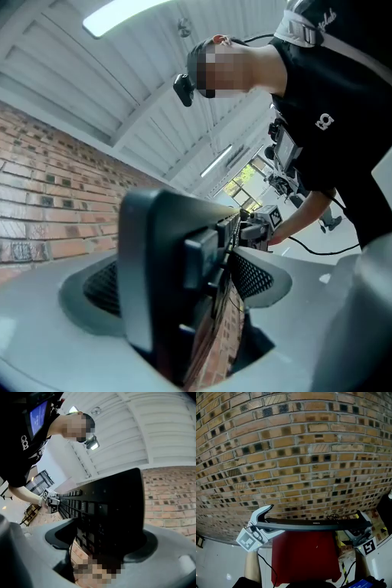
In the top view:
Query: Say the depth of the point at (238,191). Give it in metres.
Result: about 6.140 m
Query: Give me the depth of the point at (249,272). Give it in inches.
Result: about 3.9 in
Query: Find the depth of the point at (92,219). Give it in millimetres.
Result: about 349 mm
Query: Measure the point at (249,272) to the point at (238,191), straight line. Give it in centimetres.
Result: about 645.3 cm
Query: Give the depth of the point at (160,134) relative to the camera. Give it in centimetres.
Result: about 172.5 cm
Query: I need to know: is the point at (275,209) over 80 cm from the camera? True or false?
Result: false
